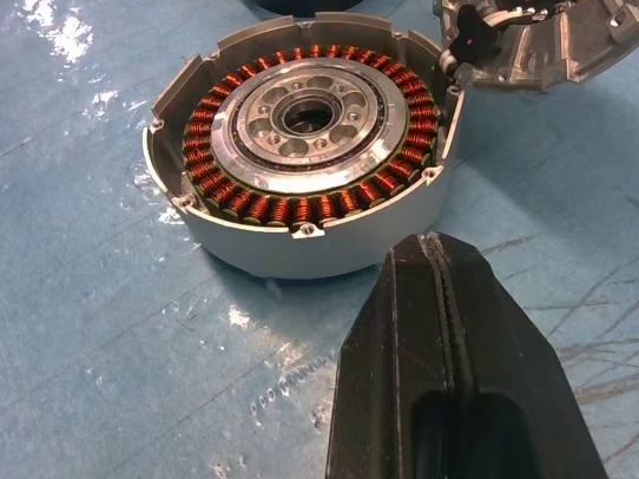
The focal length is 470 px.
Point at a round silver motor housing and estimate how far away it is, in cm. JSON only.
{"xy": [349, 243], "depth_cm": 12.2}
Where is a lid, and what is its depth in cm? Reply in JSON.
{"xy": [540, 7], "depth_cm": 13.0}
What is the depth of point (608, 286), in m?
0.135
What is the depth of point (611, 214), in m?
0.150
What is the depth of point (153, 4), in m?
0.249
